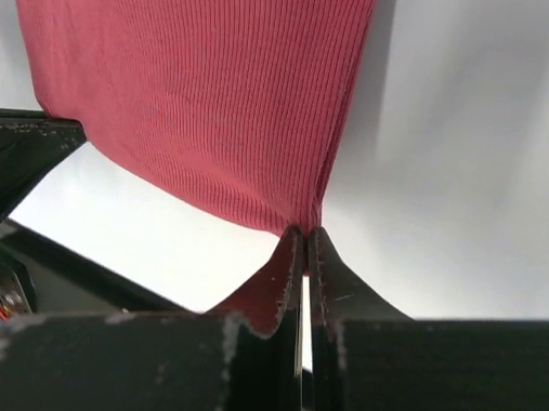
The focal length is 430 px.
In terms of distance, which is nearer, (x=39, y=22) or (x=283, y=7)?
(x=283, y=7)

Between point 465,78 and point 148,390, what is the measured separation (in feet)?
0.50

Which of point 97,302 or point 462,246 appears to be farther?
point 97,302

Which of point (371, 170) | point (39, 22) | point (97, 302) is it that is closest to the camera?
point (371, 170)

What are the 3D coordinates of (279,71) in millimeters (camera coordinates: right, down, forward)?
(2, -48, 151)

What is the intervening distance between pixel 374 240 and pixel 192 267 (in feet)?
0.45

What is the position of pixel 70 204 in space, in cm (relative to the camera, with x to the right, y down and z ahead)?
(-15.9, 0.0, 33.7)

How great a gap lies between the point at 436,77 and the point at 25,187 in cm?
22.1

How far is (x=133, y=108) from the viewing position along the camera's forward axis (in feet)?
0.67

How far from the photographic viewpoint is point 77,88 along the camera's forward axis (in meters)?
0.23

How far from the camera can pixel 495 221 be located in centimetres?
16.0

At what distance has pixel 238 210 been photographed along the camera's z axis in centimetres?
18.5

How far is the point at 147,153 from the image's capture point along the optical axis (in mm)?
210

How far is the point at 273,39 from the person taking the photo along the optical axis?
0.15 metres

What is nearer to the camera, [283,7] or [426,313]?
[283,7]

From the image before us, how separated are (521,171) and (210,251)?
18.1 centimetres

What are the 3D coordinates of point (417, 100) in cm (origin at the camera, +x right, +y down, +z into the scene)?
(5.6, -4.1, 15.9)

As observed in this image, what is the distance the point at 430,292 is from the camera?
0.19m

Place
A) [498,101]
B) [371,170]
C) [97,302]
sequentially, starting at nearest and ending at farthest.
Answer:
[498,101] < [371,170] < [97,302]

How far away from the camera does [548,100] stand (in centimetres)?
13.4

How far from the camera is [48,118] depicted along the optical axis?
24.9 cm

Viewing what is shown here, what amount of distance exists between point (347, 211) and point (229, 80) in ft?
0.27

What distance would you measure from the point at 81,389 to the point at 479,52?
0.505ft
